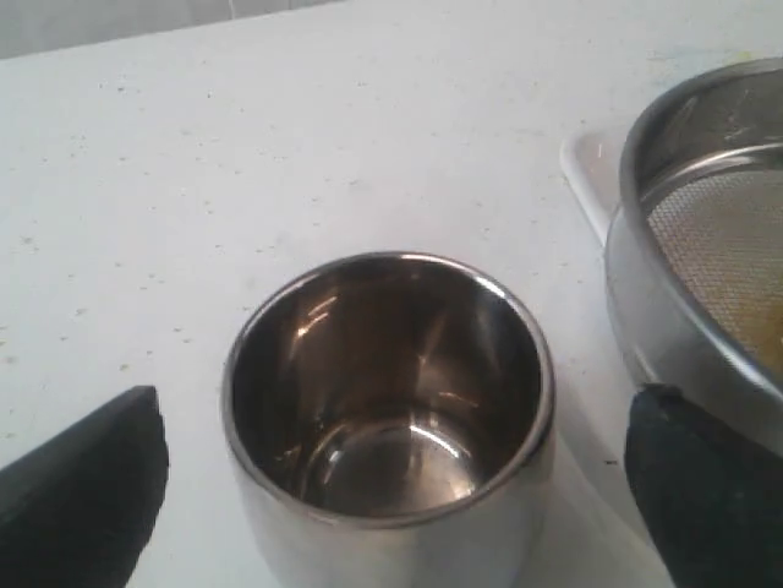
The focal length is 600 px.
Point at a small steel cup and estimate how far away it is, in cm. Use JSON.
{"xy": [344, 471], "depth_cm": 18.7}
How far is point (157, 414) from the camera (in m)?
0.11
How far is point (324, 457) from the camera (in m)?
0.19
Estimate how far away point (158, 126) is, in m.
0.37
